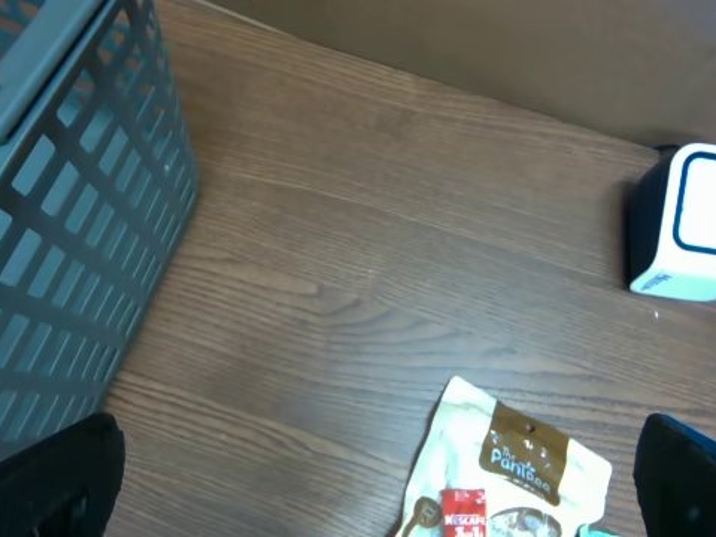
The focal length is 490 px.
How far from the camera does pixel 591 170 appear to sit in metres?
0.489

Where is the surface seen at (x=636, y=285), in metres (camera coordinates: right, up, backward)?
(0.258, -0.016, -0.438)

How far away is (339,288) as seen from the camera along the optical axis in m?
0.439

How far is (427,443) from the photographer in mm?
393

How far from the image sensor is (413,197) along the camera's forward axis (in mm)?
470

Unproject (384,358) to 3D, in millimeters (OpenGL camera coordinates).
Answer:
(23, -79, -421)

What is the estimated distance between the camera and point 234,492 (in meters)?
0.385

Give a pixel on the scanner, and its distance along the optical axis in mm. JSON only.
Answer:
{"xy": [707, 221], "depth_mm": 397}

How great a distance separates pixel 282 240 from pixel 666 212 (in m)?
0.335

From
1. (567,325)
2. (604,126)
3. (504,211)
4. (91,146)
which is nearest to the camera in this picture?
(91,146)

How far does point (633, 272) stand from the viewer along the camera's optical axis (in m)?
0.443

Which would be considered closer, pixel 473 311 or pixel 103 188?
pixel 103 188

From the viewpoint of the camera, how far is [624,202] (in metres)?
0.480

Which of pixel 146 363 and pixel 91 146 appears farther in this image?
pixel 146 363

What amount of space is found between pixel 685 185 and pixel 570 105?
149mm

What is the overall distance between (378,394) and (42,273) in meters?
0.265

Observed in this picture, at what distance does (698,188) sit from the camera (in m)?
0.398

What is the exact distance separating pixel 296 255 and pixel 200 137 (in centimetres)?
15.5
